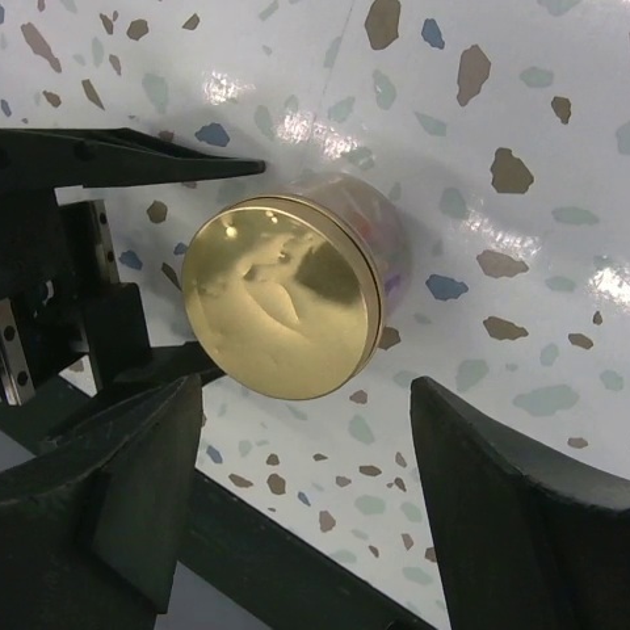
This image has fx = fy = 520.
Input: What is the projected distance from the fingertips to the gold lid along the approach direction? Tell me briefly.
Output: Approximately 5.1 cm.
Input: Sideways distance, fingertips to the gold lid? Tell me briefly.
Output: Roughly 1.0 cm left.
